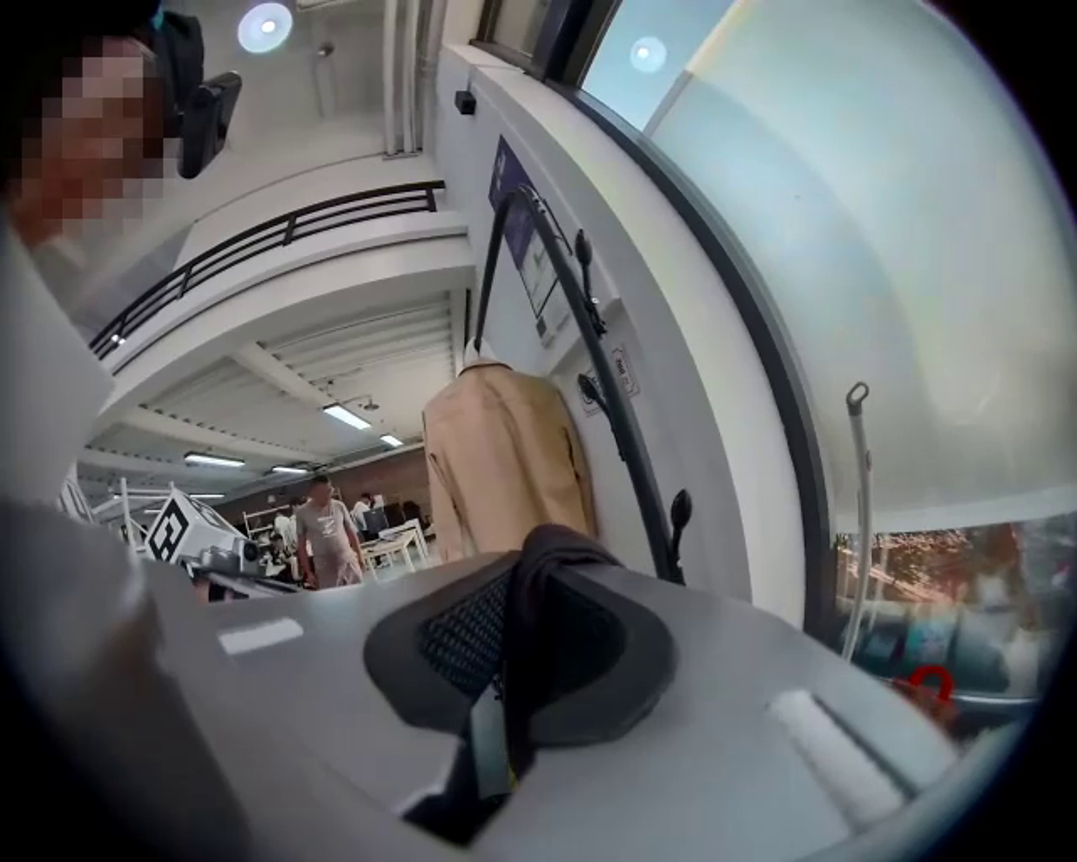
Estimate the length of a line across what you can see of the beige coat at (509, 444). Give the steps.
Real size ≈ 51.1 cm
Edge pixels: (426, 459), (577, 433)
Apparent size = √((577 − 426)² + (459 − 433)²) = 153 px
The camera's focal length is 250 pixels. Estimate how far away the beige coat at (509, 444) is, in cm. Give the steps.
Distance = focal length × real size / apparent size = 250 × 51.1 / 153 = 83.5 cm
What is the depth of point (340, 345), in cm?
213.6
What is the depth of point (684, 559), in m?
0.512
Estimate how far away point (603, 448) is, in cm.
75.6
